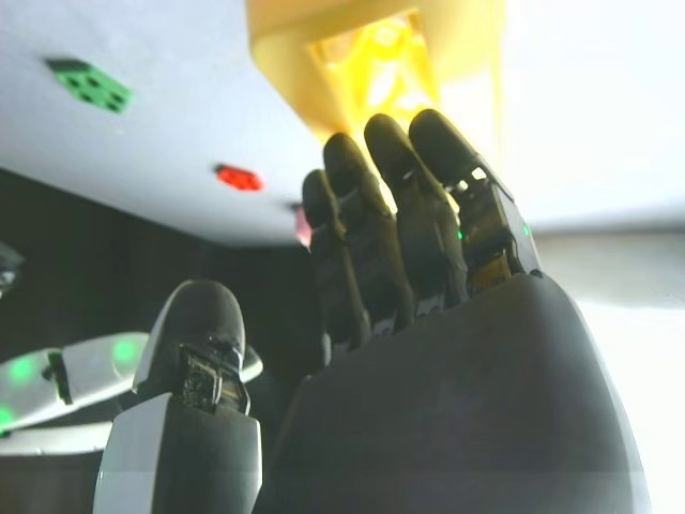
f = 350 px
3D distance between the point at <571, 185> and the point at <238, 131> (cm)	31
3D distance between the point at <554, 103> and the point at <667, 221> (cm)	24
3D distance between the point at <239, 265> and the point at <49, 84> (cm)	50
sensor-to-point at <571, 185> distance (cm)	33
distance to the point at <238, 131> minus distance to the point at <554, 103> (cm)	7
